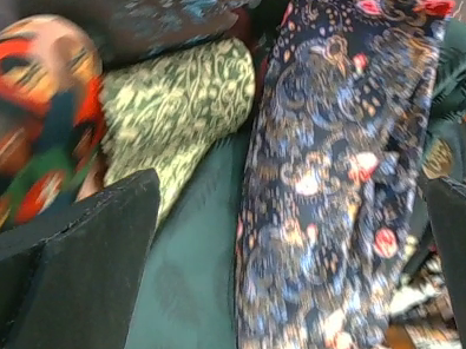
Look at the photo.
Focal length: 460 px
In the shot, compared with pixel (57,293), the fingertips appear higher.
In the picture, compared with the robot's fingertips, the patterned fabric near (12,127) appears higher.
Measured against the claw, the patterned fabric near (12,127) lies left.
